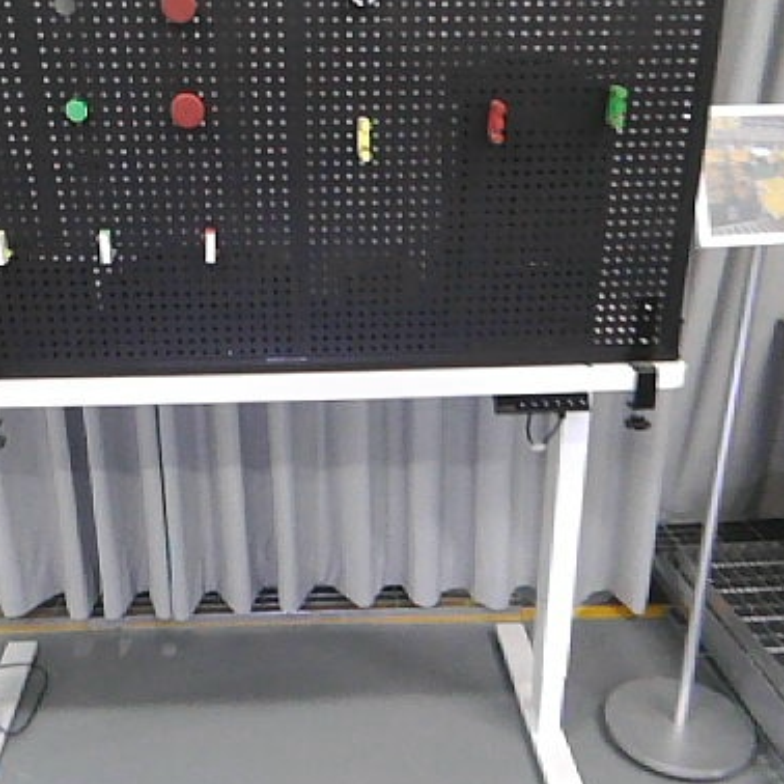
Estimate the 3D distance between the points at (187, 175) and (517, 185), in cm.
40.8
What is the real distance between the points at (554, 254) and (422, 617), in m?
1.19
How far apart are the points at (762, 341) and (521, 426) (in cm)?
57.5
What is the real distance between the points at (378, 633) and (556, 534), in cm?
68.5
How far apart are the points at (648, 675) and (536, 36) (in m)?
1.35
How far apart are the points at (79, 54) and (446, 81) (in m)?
0.43
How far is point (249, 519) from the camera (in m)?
2.26
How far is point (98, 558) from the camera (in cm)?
222.6
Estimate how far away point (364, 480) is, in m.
2.18
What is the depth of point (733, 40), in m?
1.89
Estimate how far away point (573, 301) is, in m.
1.32
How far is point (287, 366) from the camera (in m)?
1.34
